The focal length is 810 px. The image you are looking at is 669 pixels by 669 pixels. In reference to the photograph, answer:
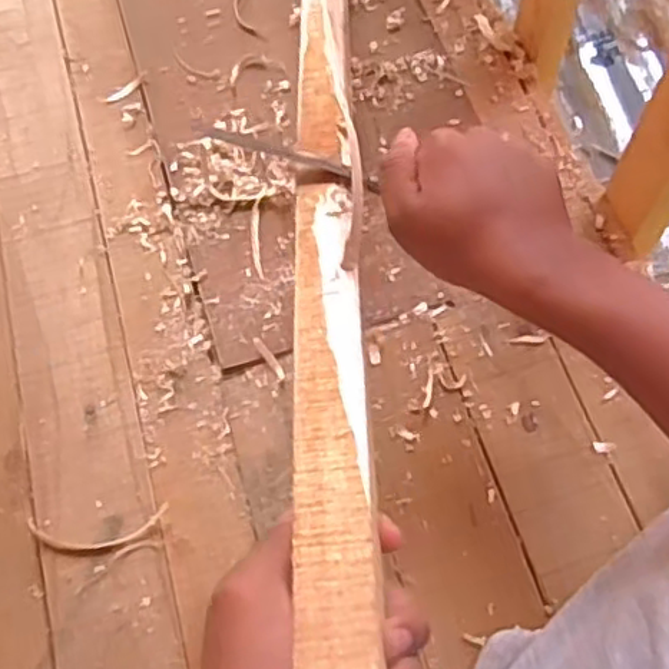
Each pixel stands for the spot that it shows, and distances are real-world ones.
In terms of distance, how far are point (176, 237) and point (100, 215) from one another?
7.5 cm

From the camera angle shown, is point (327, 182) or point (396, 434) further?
point (396, 434)

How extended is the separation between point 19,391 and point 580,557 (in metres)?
0.440

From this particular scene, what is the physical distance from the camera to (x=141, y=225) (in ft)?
2.291

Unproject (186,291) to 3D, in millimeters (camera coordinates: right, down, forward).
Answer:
(-122, -37, 671)

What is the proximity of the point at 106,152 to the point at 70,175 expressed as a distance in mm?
38

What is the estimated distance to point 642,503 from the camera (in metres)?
0.598

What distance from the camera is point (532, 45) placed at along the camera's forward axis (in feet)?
2.481

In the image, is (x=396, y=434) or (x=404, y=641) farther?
(x=396, y=434)

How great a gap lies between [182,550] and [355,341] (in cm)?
27.3

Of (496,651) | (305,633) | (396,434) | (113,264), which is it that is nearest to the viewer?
(305,633)

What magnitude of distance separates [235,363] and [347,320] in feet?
0.823

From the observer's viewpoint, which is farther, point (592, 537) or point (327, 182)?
point (592, 537)

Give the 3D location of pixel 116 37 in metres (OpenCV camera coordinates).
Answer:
(-0.219, -0.300, 0.799)

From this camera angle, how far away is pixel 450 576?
58.5 cm

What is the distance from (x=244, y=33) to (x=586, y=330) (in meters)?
0.518

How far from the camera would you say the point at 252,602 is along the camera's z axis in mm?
316

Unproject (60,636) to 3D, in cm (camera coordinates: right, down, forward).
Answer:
(-18.6, 20.3, 56.8)

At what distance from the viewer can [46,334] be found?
66.1cm

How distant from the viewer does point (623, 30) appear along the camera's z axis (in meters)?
1.305

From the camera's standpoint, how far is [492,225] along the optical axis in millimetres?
432

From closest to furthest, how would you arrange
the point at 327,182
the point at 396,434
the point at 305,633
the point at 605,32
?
the point at 305,633 → the point at 327,182 → the point at 396,434 → the point at 605,32

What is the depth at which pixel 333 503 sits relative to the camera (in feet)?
1.121
